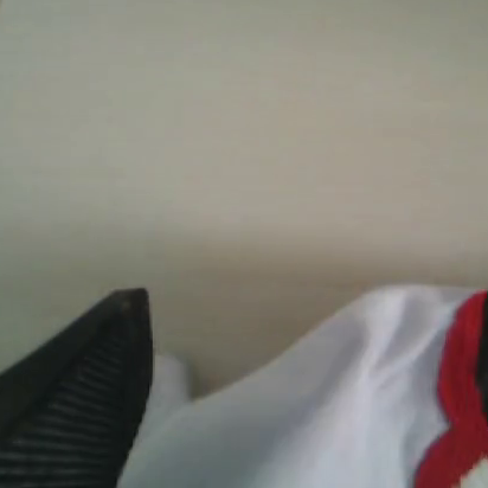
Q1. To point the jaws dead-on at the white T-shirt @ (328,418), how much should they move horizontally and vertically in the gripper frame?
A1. 3 millimeters right and 68 millimeters down.

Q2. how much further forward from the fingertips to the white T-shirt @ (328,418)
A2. 50 millimeters forward.

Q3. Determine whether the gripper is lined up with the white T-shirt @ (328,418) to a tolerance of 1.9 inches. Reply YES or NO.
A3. NO

